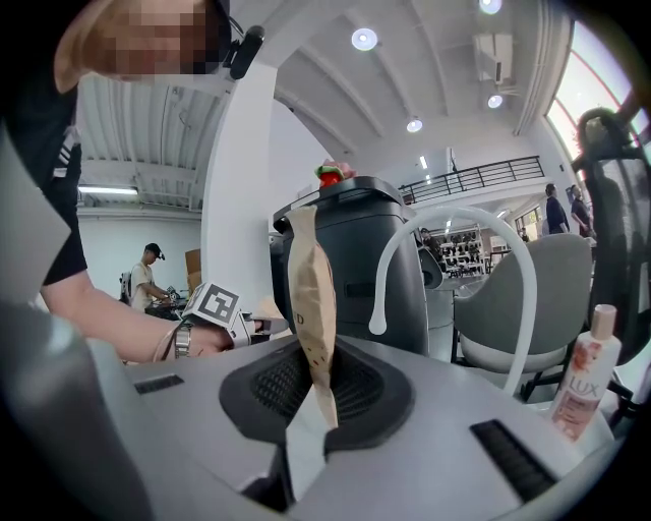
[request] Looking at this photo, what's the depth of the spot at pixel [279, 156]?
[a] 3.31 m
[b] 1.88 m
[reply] [b]
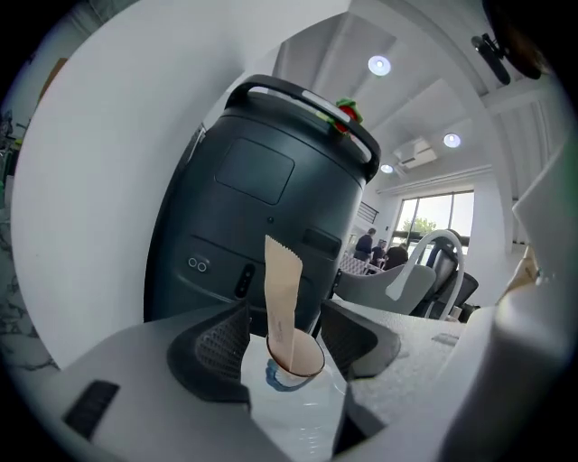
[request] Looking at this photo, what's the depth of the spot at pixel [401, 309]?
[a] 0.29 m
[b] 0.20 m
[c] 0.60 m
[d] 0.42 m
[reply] [d]
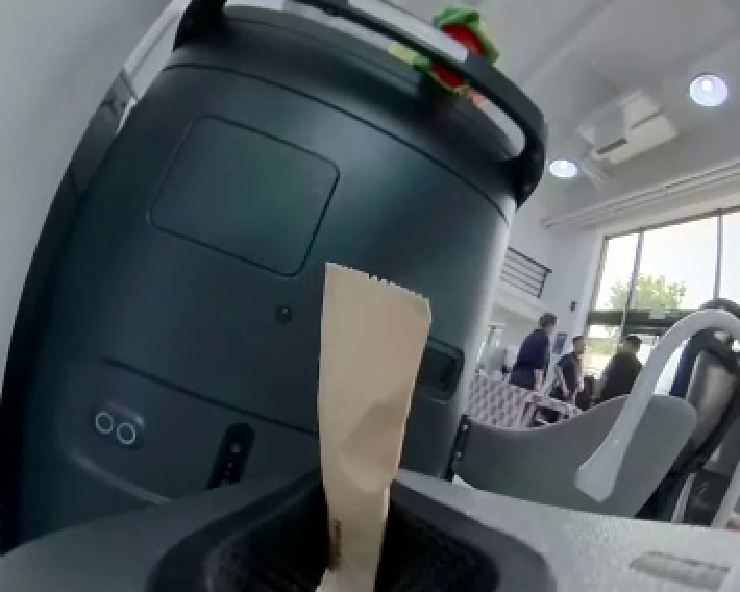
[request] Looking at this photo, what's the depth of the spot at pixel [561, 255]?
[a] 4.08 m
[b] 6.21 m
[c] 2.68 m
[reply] [b]
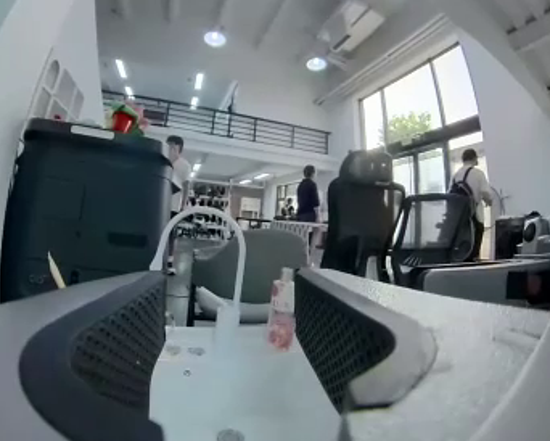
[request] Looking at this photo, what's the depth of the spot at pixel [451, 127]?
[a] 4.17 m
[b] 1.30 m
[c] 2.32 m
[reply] [a]
